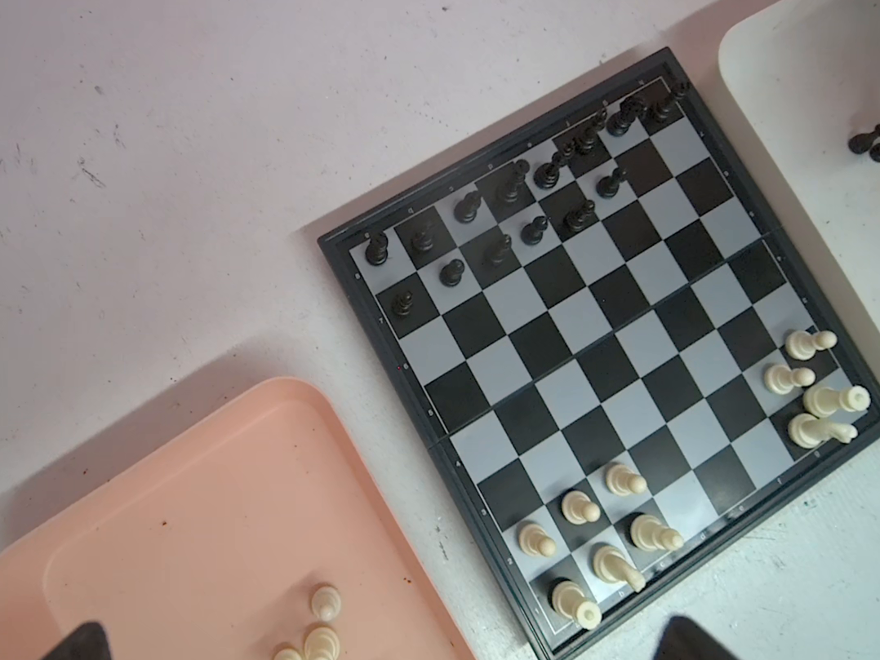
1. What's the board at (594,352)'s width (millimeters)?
246 millimeters
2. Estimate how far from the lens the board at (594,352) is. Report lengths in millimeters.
309 millimeters
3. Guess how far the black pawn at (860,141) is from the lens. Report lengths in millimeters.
356 millimeters
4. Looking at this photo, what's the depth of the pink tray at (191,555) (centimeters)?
30 centimeters
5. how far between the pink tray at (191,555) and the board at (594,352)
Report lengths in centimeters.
25 centimeters
